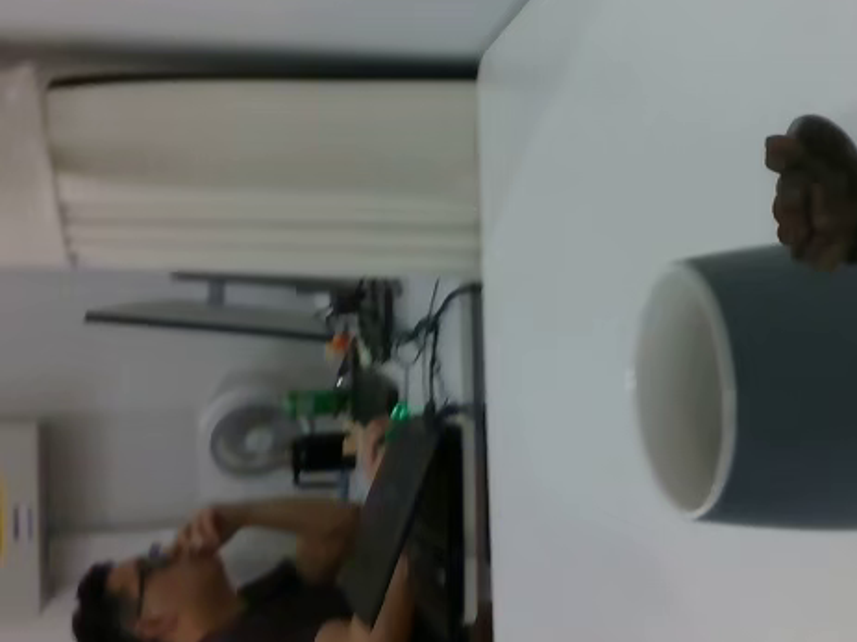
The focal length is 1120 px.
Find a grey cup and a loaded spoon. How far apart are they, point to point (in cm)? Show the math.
Grey cup: at (778, 383), depth ≈ 30.5 cm
Loaded spoon: at (826, 189), depth ≈ 19.4 cm
Difference across the image ≈ 4.8 cm
Depth difference = 30.5 - 19.4 = 11.1 cm
Distance = sqrt(difference across the image^2 + depth difference^2) = sqrt(4.8^2 + 11.1^2) = 12.1 cm
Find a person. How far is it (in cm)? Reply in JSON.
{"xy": [195, 620], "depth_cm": 203.1}
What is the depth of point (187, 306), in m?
2.062
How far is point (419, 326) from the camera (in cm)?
158.7
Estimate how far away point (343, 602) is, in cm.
194.2
